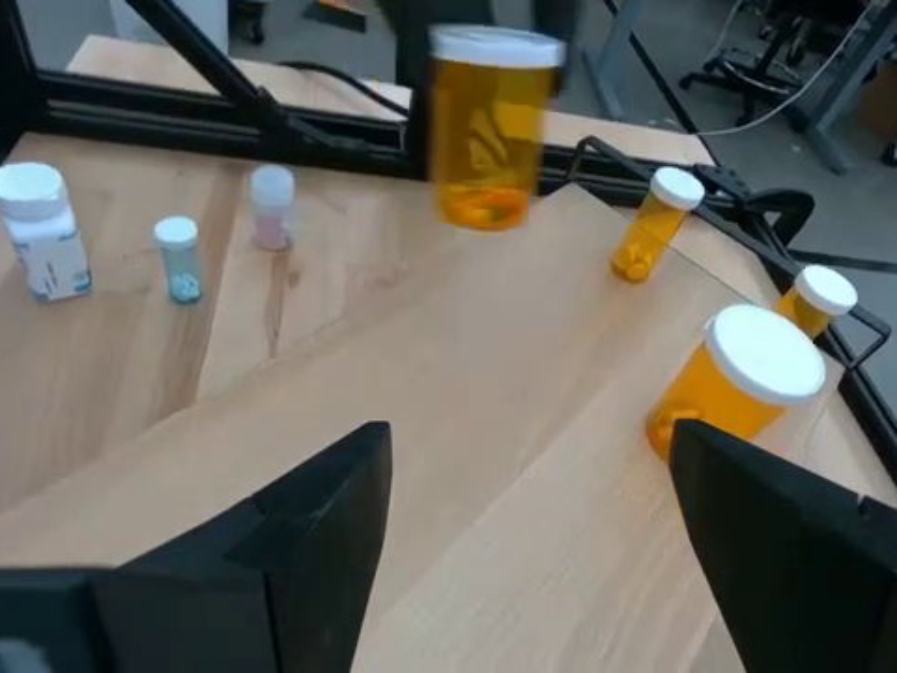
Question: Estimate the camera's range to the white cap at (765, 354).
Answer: 223mm

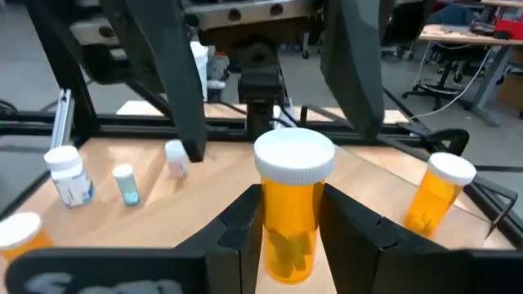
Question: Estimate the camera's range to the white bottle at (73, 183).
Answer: 376mm

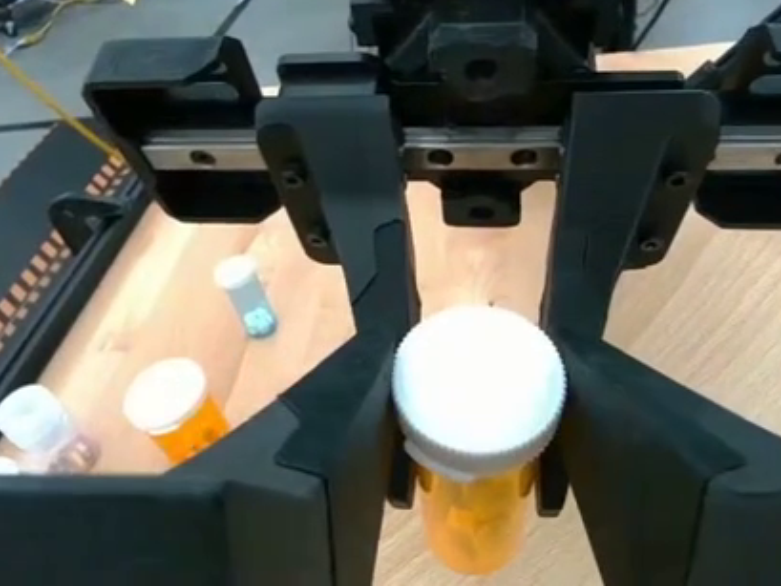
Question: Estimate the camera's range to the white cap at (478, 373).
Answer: 92mm

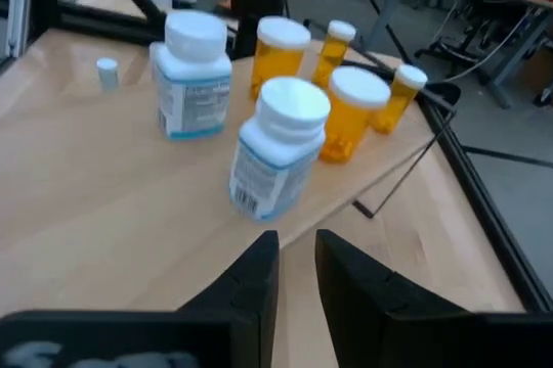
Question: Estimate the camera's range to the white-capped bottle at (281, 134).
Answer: 174mm

